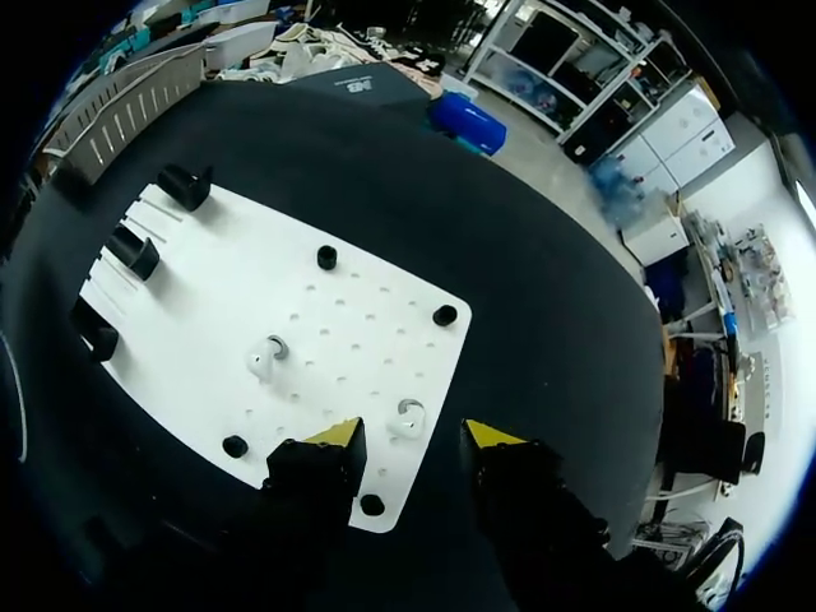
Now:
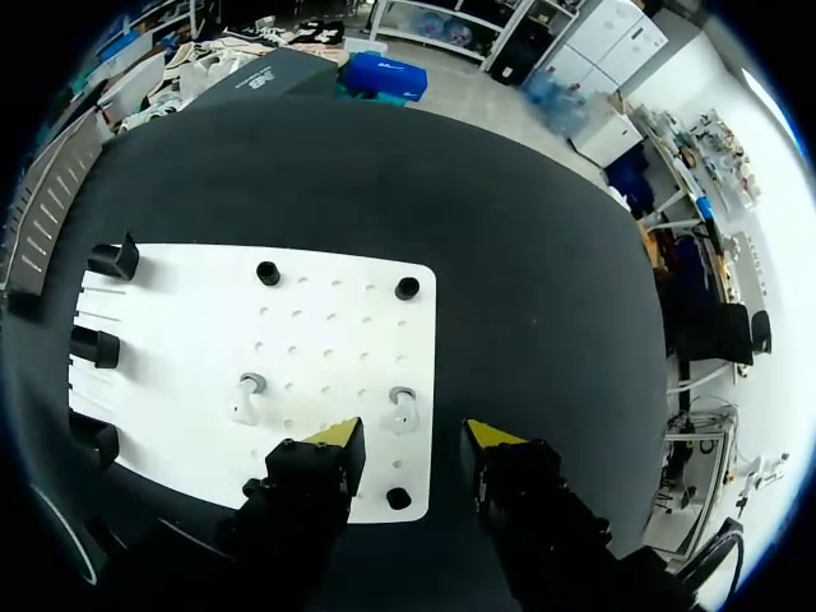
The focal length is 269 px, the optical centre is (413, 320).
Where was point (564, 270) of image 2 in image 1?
[584, 346]
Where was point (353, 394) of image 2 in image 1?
[366, 393]
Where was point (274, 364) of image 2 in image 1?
[303, 339]
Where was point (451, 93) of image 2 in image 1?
[524, 157]
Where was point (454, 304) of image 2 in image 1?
[480, 344]
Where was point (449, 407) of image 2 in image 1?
[448, 432]
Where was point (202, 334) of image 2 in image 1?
[243, 287]
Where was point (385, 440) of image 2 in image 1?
[380, 445]
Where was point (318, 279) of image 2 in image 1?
[368, 280]
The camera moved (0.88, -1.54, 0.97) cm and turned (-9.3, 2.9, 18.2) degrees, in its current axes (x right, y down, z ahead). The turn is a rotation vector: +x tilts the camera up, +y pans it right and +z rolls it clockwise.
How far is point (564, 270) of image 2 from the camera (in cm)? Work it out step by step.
In image 1: (584, 346)
Lens distortion: too large to triangulate
Estimated depth ≈ 21.7 cm
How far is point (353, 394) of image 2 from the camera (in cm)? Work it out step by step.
In image 1: (366, 393)
Lens distortion: small
With the camera's turn undone = (366, 393) rotated by (9.3, -2.9, -18.2) degrees = (372, 362)
Parallax in y = 362 - 394 = -32 px
Pixels from centre = 362 - 320 = 42 px
Depth = (focal length · move down - pixels from centre · move ahead) / parallax = (269 · (-1.54) - 42 · 0.97) / (-32) = (-414.26 - 40.74) / (-32) = -455 / (-32) = 14.2 cm
